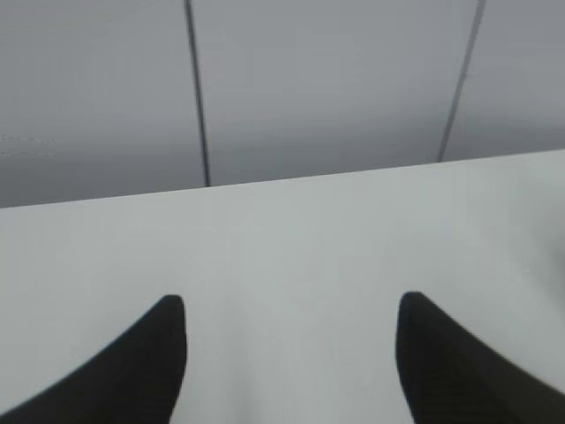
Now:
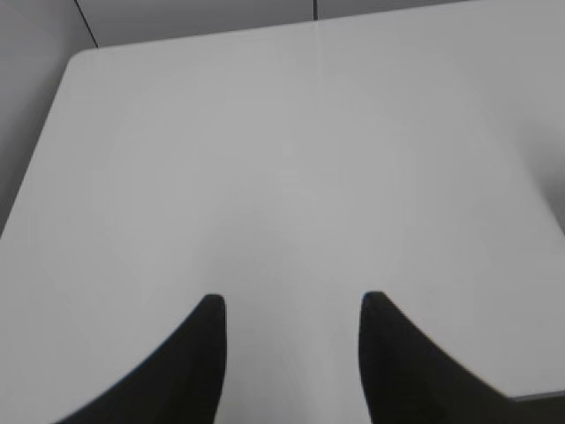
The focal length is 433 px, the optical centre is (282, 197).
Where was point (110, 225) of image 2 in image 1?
out of view
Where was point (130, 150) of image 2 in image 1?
out of view
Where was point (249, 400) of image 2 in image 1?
out of view
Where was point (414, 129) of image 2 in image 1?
[326, 340]
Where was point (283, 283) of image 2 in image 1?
out of view
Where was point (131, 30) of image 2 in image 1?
out of view
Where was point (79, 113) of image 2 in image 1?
out of view
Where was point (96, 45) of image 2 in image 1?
out of view
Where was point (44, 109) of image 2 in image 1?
out of view
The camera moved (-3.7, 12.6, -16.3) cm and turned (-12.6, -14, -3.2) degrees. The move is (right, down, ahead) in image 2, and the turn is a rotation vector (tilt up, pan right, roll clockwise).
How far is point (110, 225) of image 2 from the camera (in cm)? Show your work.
In image 1: out of view, so can't triangulate
Depth ≈ 47.4 cm
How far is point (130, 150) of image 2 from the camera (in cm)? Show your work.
In image 1: out of view, so can't triangulate
Depth ≈ 55.0 cm
